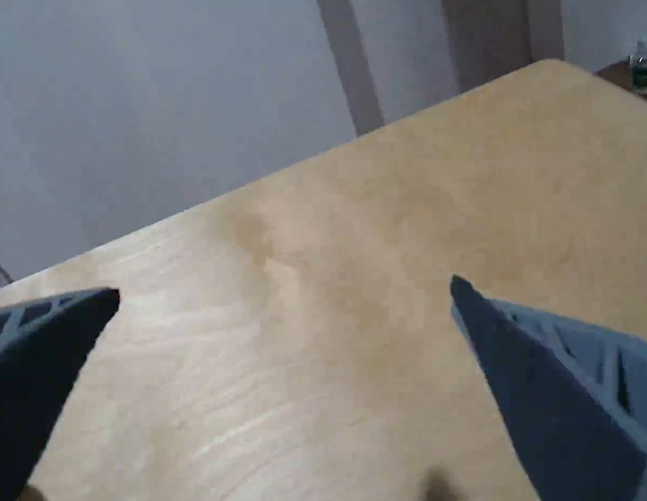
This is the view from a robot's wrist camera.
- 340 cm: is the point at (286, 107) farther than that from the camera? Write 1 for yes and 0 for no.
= 0
